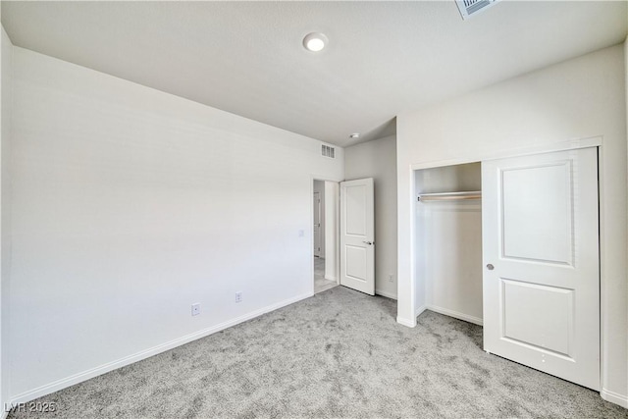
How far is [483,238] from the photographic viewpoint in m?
2.38

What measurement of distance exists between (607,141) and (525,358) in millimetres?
1930

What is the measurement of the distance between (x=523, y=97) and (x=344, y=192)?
269cm

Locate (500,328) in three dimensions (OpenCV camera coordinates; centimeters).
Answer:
(181, 115, 226)

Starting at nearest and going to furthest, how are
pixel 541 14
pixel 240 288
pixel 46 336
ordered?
pixel 541 14
pixel 46 336
pixel 240 288

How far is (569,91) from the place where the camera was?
1909mm

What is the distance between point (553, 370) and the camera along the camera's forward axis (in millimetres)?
1993

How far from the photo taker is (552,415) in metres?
1.62

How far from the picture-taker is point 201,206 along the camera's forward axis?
8.74 ft

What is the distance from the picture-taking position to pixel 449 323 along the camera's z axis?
296cm

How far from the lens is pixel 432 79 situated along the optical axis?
2.18m

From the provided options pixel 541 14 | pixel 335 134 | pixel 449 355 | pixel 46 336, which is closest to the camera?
pixel 541 14

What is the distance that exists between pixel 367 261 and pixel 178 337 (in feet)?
9.33

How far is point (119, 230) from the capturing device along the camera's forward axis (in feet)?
7.02

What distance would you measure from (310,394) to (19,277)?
237 cm

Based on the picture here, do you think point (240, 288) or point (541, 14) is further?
point (240, 288)

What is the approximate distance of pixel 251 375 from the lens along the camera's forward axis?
2035 millimetres

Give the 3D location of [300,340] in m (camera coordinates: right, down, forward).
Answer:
(-0.15, 1.45, 2.57)

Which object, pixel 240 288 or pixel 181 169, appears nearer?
pixel 181 169

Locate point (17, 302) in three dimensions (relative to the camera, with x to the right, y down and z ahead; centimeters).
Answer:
(-221, 69, 174)

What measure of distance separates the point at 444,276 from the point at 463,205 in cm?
101

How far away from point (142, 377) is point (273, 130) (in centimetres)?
305
